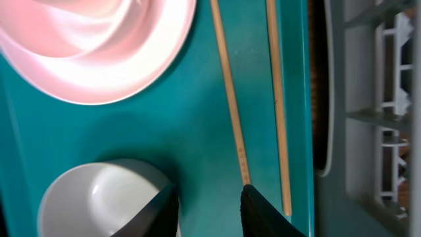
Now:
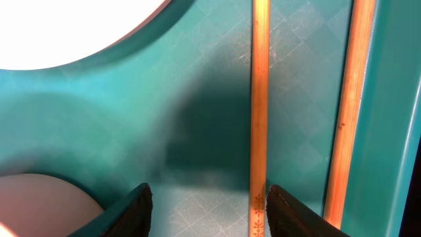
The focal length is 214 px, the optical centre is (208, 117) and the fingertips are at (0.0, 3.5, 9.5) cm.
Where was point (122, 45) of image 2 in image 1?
[153, 82]
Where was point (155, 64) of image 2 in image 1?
[173, 88]
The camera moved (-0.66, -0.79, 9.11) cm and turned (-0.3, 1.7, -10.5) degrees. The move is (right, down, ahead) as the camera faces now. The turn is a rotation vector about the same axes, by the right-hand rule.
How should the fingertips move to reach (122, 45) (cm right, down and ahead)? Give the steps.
Same point in image 1: (153, 82)
Lens distortion: small
With the camera's turn undone = (153, 82) rotated by (0.3, -1.7, 10.5) degrees = (154, 70)
Disparity in x = 154 - 122 = 32 px
Pixels from centre = 154 - 208 = -54 px
Depth = (focal length * move right - pixels from centre * move ahead) / disparity = (214 * (-0.66) - (-54) * 9.11) / 32 = (-141.24 - (-491.94)) / 32 = 350.7 / 32 = 11.0 cm
Right of the camera = (x - centre x) * depth / focal length = (122 - 208) * 11.0 / 214 = -4.4 cm
Down from the camera = (y - centre y) * depth / focal length = (45 - 117) * 11.0 / 214 = -3.7 cm
Offset = (right, down, depth) - fingertips = (-4.4, -3.7, 11.0) - (0.0, 3.5, 9.5) = (-4.4, -7.2, 1.5) cm
Would the fingertips close on that exact spot? no
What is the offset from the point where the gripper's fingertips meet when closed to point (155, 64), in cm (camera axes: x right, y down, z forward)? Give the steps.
Same point in image 1: (173, 88)
Lens distortion: small
With the camera's turn undone = (173, 88) rotated by (0.3, -1.7, 10.5) degrees = (172, 80)
Disparity in x = 172 - 155 = 17 px
Pixels from centre = 172 - 208 = -36 px
Depth = (focal length * move right - pixels from centre * move ahead) / disparity = (214 * (-0.66) - (-36) * 9.11) / 17 = (-141.24 - (-327.96)) / 17 = 186.72 / 17 = 11.0 cm
Right of the camera = (x - centre x) * depth / focal length = (155 - 208) * 11.0 / 214 = -2.7 cm
Down from the camera = (y - centre y) * depth / focal length = (64 - 117) * 11.0 / 214 = -2.7 cm
Offset = (right, down, depth) - fingertips = (-2.7, -2.7, 11.0) - (0.0, 3.5, 9.5) = (-2.7, -6.2, 1.5) cm
Would the fingertips close on that exact spot? no
